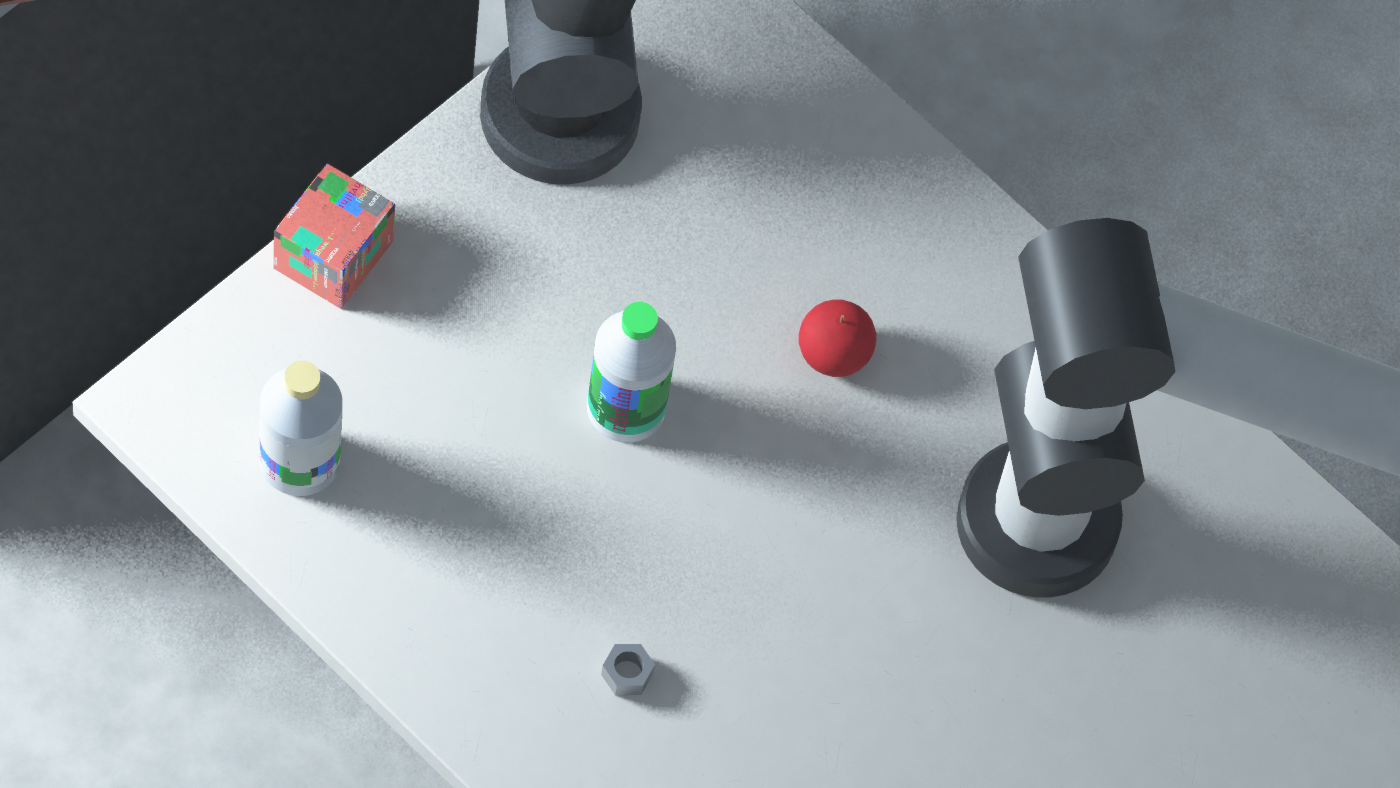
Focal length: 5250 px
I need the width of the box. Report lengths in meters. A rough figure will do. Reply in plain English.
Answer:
Roughly 0.1 m.
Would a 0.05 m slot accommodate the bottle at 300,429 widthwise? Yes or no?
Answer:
no
